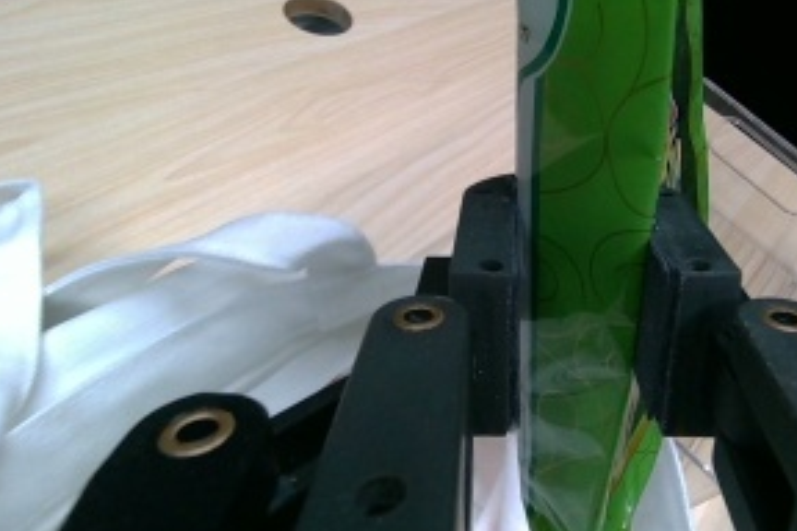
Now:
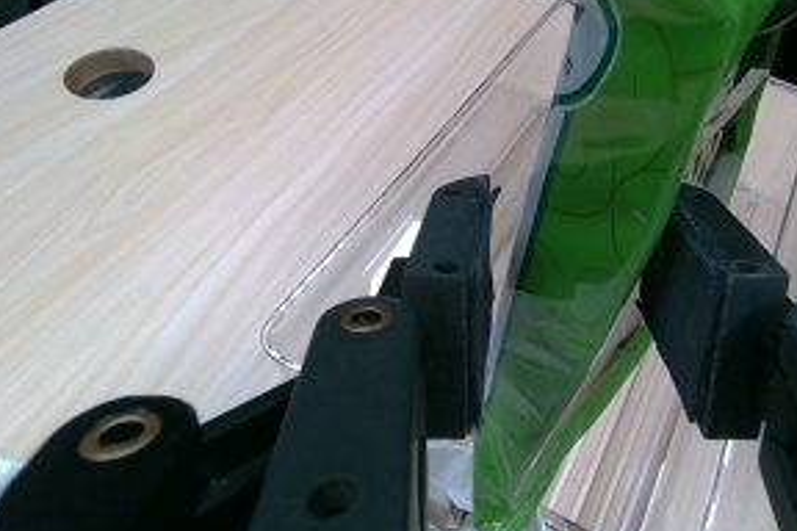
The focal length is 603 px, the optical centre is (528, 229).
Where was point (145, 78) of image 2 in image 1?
[341, 27]
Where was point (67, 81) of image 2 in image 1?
[284, 10]
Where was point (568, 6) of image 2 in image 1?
hidden
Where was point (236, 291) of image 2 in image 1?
[392, 210]
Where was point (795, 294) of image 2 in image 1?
out of view
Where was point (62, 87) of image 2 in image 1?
[281, 12]
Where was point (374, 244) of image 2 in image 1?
hidden
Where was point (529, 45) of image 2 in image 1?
hidden
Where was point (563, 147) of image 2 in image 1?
moved
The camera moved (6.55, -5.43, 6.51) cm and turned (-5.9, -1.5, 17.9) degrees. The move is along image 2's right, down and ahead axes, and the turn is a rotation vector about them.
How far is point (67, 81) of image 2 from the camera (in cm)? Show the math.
Same point in image 1: (284, 10)
Lens distortion: small
With the camera's turn undone = (284, 10) rotated by (5.9, 1.5, -17.9) degrees = (227, 28)
Parallax in x = 227 - 67 = 160 px
Pixels from centre = 227 - 528 = -301 px
Depth = (focal length · move right - pixels from centre · move ahead) / parallax = (603 · 6.55 - (-301) · 6.51) / 160 = (3949.65 - (-1959.51)) / 160 = 5909.16 / 160 = 36.9 cm
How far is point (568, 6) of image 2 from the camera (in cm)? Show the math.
Same point in image 1: hidden, so can't triangulate
Estimated depth ≈ 48.5 cm
